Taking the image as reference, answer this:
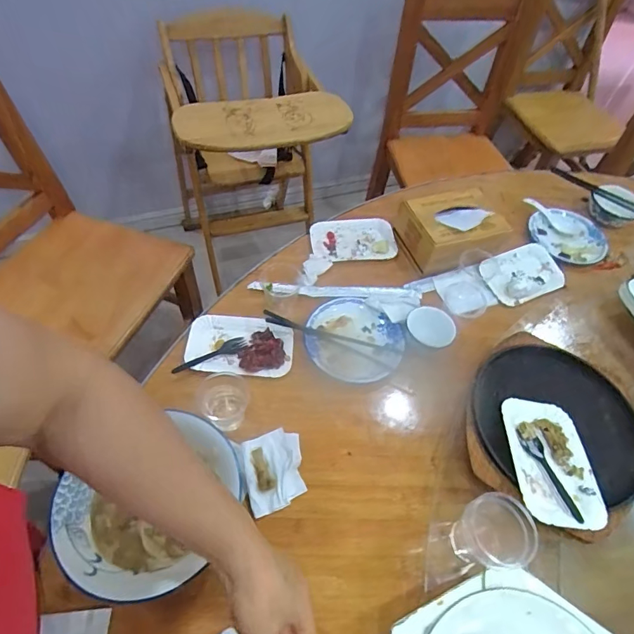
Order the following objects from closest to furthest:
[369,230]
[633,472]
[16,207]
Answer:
[633,472], [369,230], [16,207]

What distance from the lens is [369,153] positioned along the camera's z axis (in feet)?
5.708

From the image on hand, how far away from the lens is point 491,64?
4.294 feet

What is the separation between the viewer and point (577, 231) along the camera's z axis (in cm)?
82.8

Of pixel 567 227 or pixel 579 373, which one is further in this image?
pixel 567 227

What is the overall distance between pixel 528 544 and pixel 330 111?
925 mm

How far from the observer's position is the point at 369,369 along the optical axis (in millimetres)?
657

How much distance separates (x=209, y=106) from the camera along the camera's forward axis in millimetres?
1003

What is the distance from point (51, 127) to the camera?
1452mm

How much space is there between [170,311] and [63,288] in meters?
0.342

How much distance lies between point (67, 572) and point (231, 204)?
1.465 metres

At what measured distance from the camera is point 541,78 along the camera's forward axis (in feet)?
5.298

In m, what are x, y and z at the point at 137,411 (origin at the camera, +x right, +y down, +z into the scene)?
(-0.144, 0.075, 0.346)

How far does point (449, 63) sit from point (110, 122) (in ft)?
3.476

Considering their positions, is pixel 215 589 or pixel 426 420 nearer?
pixel 215 589

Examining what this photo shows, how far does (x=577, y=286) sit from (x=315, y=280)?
0.462 metres

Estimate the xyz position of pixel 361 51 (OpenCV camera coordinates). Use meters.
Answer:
(0.139, -0.841, 1.364)

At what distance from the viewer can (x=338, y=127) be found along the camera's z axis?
1018 mm

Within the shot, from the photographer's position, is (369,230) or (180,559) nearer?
(180,559)

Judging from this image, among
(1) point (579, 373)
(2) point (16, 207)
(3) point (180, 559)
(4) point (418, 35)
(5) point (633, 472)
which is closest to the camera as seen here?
(3) point (180, 559)

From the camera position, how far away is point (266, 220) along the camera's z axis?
4.361ft

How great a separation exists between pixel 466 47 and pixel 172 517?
141.5cm

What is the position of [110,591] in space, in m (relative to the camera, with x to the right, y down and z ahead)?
(-0.201, 0.267, 0.420)
